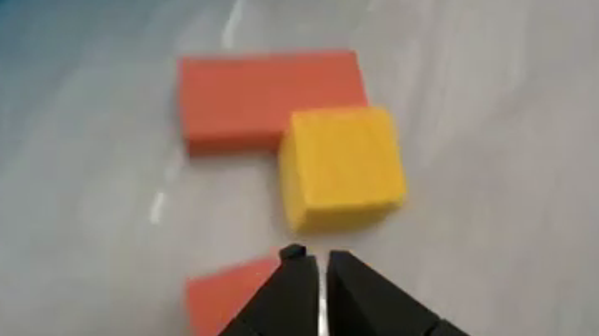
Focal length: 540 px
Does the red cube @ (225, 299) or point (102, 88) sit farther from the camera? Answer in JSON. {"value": "point (102, 88)"}
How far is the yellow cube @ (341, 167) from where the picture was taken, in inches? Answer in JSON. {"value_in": 6.1}
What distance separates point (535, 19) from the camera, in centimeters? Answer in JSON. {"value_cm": 22.7}
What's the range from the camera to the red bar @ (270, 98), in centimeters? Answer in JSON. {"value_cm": 17.6}
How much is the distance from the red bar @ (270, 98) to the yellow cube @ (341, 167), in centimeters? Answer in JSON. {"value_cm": 3.7}
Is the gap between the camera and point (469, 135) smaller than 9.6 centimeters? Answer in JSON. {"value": false}
